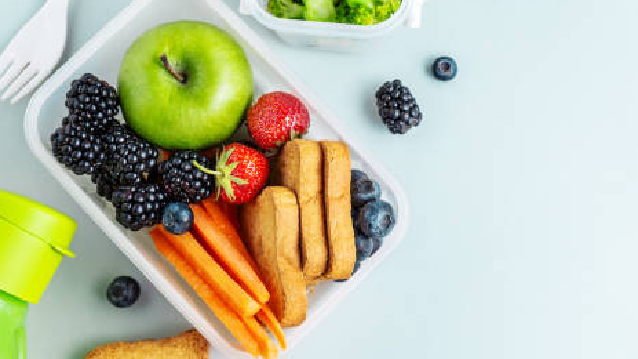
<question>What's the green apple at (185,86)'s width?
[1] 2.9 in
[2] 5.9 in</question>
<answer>[1]</answer>
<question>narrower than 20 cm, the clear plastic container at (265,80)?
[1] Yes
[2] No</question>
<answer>[1]</answer>
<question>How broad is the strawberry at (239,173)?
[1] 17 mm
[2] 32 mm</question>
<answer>[2]</answer>
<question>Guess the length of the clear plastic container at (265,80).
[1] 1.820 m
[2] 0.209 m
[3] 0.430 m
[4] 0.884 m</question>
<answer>[2]</answer>
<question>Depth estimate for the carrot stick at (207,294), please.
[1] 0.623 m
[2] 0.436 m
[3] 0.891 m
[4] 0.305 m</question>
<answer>[1]</answer>
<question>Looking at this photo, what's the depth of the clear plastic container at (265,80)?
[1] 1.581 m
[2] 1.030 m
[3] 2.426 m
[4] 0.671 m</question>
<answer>[4]</answer>
